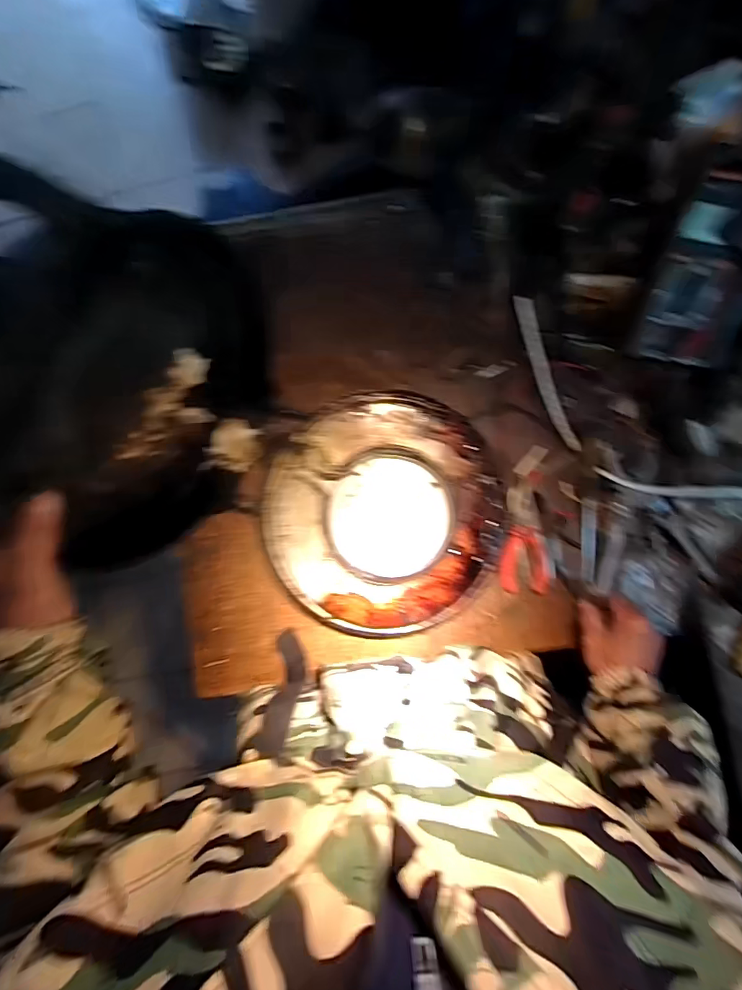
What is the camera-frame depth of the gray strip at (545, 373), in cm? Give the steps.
Edges: (519, 296), (569, 449)
Real size across the line of sight ≈ 20.2 cm
Size in pixels = √((569 − 519)² + (449 − 296)²) = 161 px
Focal length ≈ 480 px
Depth = focal length × real size / size in pixels = 480 × 20.2 / 161 = 60.2 cm
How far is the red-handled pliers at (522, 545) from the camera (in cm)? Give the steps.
Edges: (517, 484), (517, 592)
Real size across the line of sight ≈ 14.1 cm
Size in pixels = 592 − 484 = 108 px
Depth = focal length × real size / size in pixels = 480 × 14.1 / 108 = 62.7 cm
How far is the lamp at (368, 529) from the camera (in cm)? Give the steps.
Edges: (260, 514), (506, 514)
Real size across the line of sight ≈ 31.0 cm
Size in pixels = 506 − 260 = 246 px
Depth = focal length × real size / size in pixels = 480 × 31.0 / 246 = 60.5 cm
